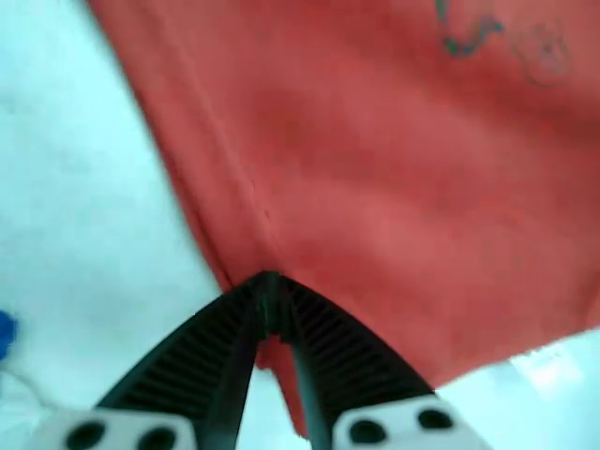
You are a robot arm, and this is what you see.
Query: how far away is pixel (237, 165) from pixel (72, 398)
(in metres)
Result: Approximately 0.104 m
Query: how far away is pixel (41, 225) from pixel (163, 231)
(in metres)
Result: Approximately 0.040 m
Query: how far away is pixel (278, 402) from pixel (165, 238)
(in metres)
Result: Approximately 0.069 m
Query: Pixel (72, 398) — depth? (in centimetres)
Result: Approximately 15.2 cm
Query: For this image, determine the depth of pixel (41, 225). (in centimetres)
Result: Approximately 13.6 cm
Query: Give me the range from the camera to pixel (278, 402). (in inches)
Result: Approximately 5.8 in
